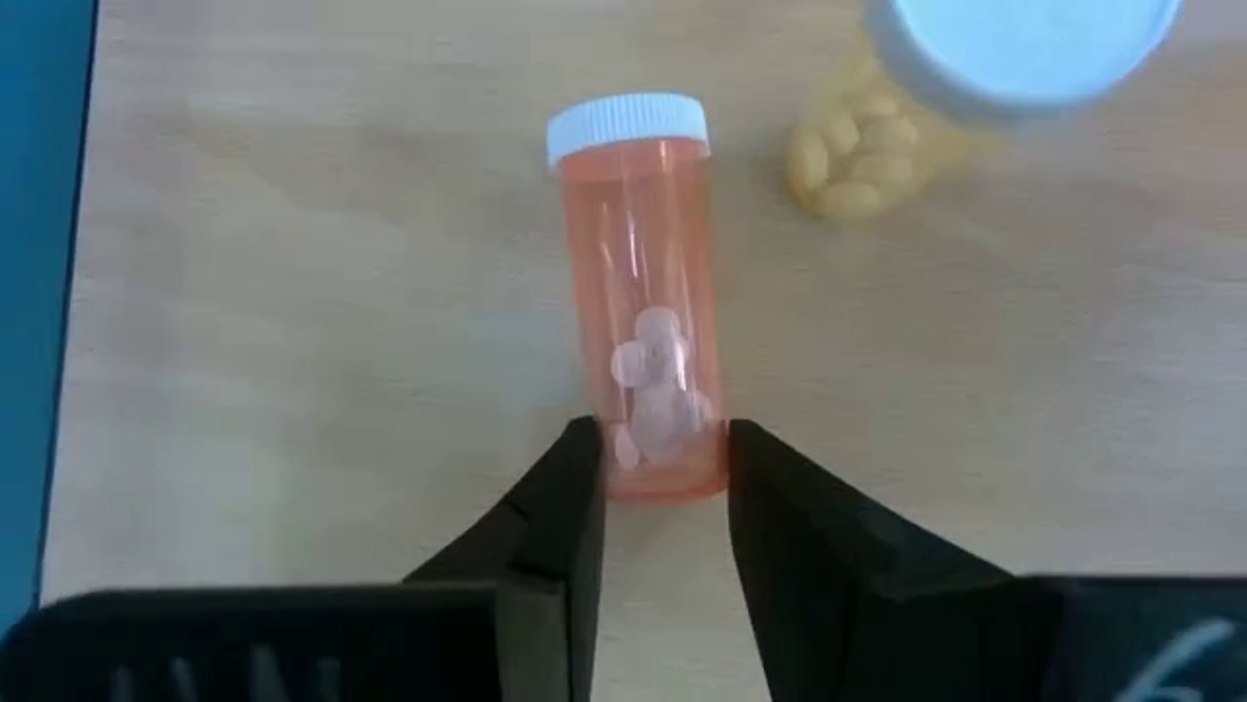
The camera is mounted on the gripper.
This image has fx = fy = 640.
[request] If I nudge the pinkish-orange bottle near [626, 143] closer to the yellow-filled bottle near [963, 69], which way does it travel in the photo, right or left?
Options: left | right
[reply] right
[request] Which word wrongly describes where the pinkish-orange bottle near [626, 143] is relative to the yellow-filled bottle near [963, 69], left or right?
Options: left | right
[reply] right
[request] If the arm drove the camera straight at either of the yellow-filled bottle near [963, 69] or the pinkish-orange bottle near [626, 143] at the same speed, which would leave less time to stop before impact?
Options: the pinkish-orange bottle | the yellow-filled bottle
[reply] the yellow-filled bottle
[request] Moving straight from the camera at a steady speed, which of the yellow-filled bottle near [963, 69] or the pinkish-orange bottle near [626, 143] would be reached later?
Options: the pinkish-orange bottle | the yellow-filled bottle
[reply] the pinkish-orange bottle
